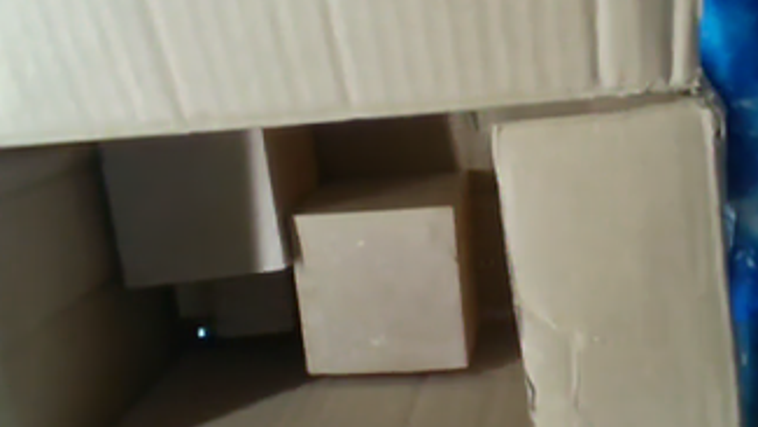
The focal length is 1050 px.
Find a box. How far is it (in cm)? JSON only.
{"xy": [385, 267], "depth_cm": 36.0}
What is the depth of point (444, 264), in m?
0.36
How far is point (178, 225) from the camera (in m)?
0.36
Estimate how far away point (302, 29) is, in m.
0.26
